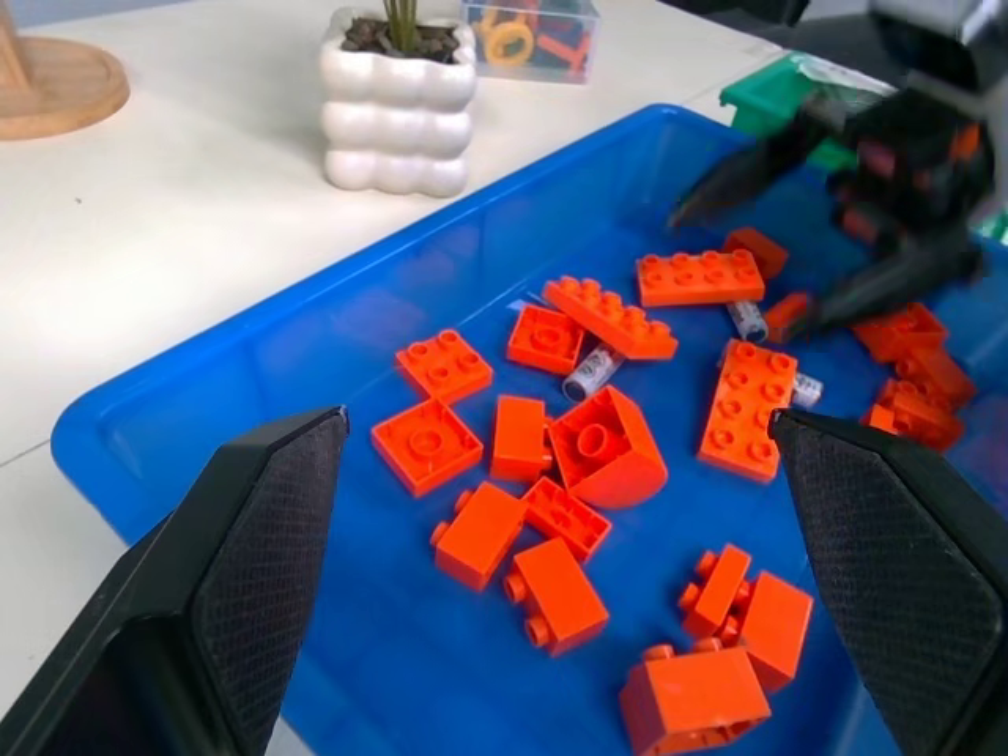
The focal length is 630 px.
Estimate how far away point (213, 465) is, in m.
0.073
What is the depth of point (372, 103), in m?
0.333
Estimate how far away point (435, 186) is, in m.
0.366
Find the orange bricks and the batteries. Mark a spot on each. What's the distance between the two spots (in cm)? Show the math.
Orange bricks: pixel (741, 402), depth ≈ 25.6 cm
Batteries: pixel (594, 374), depth ≈ 26.1 cm
Offset in the image plane ≈ 6.1 cm
Depth offset = 26.1 − 25.6 = 0.5 cm
Total distance = √(offset in the image plane² + depth offset²) = √(6.1² + 0.5²) = 6.1 cm
